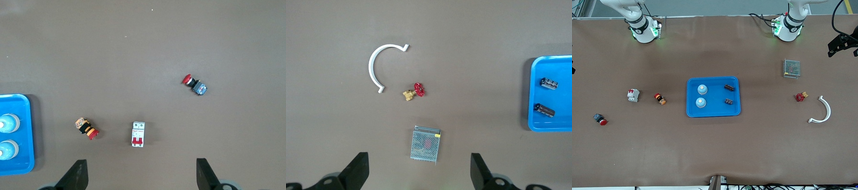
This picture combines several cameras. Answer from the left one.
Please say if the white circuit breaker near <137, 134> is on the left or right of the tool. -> left
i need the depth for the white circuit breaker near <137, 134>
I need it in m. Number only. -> 0.567
